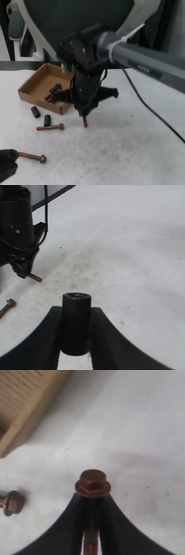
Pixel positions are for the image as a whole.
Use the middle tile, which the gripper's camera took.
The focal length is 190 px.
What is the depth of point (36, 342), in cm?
7.6
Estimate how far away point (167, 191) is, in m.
0.724
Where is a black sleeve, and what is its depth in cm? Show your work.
Location: (76, 325)
Endpoints: (74, 356), (77, 293)
Apparent size = sqrt((77 - 74)^2 + (356 - 293)^2) = 63 px
Physical size ≈ 3.6 cm
Depth = focal length * physical size / apparent size = 190 * 3.6 / 63 = 10.9 cm
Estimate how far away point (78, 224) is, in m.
0.611
